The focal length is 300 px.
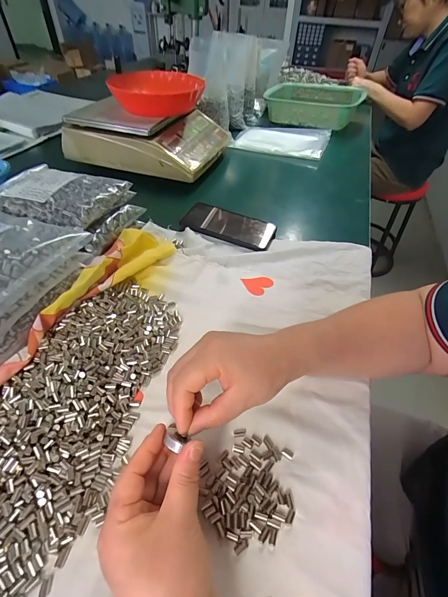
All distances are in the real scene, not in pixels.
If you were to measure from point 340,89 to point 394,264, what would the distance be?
42.39 inches

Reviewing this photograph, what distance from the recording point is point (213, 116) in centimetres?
81.4

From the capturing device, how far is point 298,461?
0.278 metres

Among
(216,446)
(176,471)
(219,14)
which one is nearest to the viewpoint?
(176,471)

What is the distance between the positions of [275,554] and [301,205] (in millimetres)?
571

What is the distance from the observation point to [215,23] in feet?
4.726

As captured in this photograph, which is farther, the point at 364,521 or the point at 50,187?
the point at 50,187

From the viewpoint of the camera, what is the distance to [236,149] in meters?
0.825

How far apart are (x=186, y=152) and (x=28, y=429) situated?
59.1 centimetres

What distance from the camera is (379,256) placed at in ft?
5.157

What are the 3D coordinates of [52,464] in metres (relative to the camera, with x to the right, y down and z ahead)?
(-0.149, 0.144, 0.259)

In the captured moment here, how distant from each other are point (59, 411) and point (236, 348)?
18.5cm

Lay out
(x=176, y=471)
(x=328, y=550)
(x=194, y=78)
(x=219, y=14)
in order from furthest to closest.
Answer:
1. (x=219, y=14)
2. (x=194, y=78)
3. (x=328, y=550)
4. (x=176, y=471)

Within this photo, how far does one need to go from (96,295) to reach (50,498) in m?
0.231

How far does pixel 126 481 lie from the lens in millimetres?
207

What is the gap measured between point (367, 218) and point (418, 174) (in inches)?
37.93

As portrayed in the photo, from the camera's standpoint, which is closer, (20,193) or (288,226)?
(20,193)

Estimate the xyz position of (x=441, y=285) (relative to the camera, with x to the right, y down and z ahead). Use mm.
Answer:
(227, -14, 312)

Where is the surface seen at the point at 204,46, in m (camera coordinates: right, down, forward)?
(-0.047, -0.611, 0.722)

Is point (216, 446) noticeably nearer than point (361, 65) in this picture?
Yes

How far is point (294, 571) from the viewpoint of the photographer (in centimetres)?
22.5

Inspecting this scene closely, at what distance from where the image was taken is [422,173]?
1.269 meters

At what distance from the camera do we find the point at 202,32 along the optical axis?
4.001ft
